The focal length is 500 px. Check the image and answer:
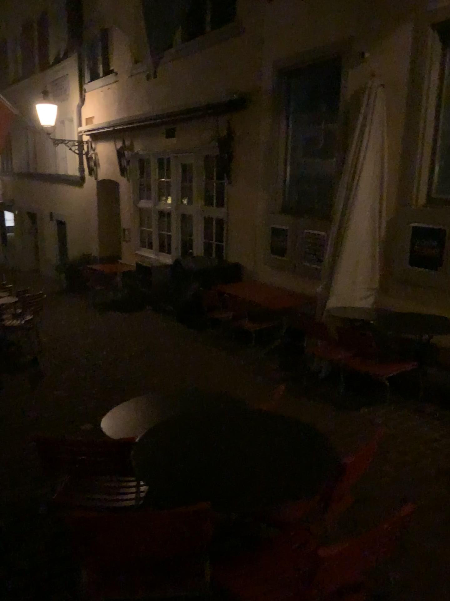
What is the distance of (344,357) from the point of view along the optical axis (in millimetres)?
4207

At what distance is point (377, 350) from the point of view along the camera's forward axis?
4.63m

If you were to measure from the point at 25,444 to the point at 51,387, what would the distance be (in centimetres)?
133

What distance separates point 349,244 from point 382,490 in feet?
8.41

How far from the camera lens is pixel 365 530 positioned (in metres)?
2.59

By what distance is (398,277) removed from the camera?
192 inches

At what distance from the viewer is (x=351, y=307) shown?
16.4ft

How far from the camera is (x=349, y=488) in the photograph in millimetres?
1957

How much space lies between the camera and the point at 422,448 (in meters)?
3.47

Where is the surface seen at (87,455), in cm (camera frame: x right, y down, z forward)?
(-57, 67, 209)

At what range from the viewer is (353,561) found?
1448 millimetres

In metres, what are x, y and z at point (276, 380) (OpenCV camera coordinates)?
(0.51, 0.85, 4.91)

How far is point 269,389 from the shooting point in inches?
184

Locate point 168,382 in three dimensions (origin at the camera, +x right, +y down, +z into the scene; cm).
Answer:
(-55, 88, 499)
